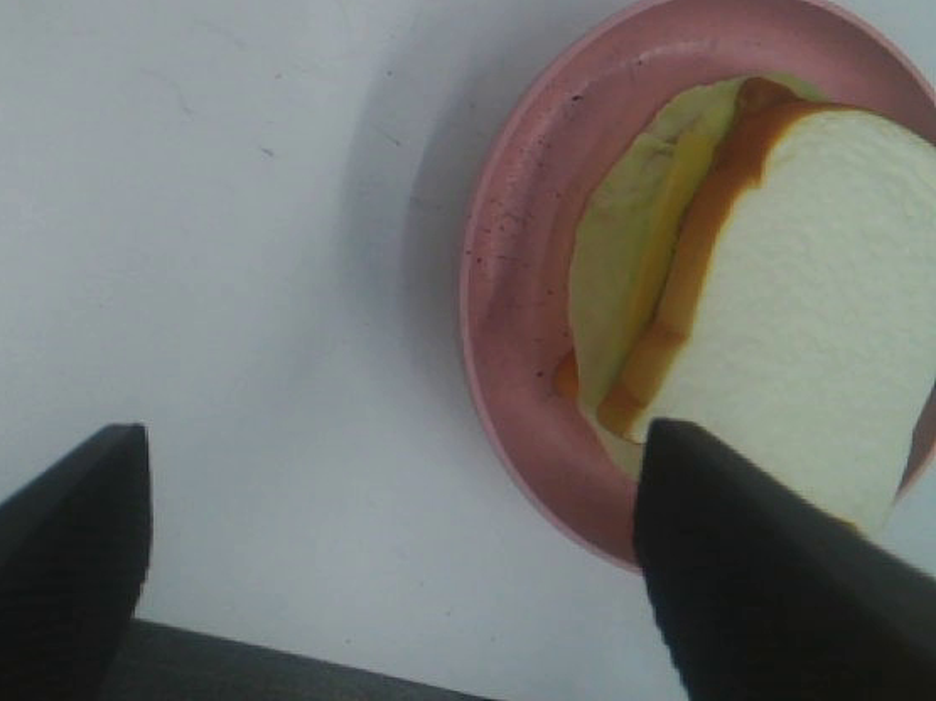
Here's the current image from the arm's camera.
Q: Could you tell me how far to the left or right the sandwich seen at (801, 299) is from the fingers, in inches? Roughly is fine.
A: Right by 5 in
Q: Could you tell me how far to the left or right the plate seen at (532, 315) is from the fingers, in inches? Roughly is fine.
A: Right by 2 in
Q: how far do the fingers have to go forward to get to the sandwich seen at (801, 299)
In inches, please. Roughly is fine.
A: Roughly 6 in
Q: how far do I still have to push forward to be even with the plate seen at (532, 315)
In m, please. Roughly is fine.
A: Roughly 0.18 m
